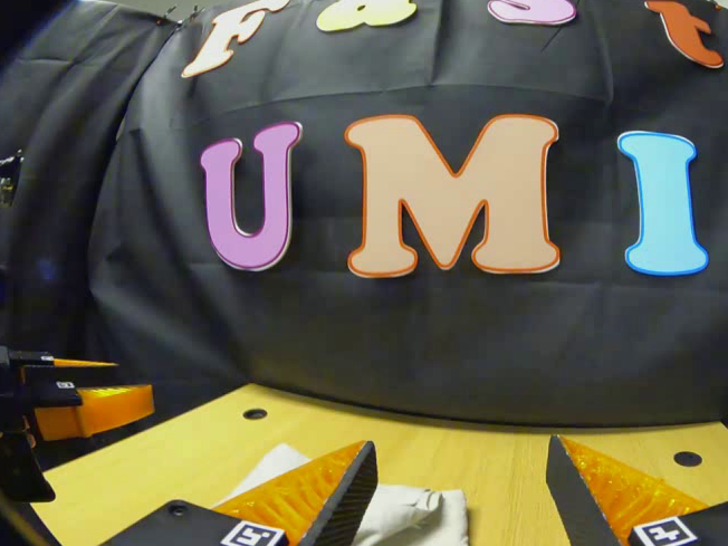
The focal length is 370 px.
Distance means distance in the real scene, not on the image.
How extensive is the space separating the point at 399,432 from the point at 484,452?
0.480 feet

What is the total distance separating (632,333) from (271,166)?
621 millimetres

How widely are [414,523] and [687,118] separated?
67.9cm

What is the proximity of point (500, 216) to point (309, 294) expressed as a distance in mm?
320

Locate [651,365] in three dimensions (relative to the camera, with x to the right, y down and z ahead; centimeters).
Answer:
(41.6, 15.5, 38.4)

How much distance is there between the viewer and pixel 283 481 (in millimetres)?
104

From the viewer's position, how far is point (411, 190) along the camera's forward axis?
46.3cm

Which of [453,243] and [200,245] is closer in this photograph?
[453,243]

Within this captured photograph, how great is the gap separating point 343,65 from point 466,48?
0.191m

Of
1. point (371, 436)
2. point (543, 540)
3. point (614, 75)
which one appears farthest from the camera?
point (371, 436)

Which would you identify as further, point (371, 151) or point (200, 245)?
point (200, 245)

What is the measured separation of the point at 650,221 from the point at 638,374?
26.3cm

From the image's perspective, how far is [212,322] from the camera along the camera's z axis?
71.8cm

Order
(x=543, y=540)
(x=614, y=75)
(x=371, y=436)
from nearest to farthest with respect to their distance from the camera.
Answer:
1. (x=543, y=540)
2. (x=614, y=75)
3. (x=371, y=436)

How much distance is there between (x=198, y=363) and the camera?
2.464ft

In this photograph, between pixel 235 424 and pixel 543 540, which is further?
pixel 235 424

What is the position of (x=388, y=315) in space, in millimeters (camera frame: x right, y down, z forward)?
(35, 71, 522)

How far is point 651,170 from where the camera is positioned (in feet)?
1.110

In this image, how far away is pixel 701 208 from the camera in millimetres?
318

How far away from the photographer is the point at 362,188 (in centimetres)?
49.9

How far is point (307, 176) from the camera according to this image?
1.736 ft

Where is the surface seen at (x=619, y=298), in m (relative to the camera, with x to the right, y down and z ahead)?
(0.340, 0.036, 0.391)

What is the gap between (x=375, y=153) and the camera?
47.4 cm
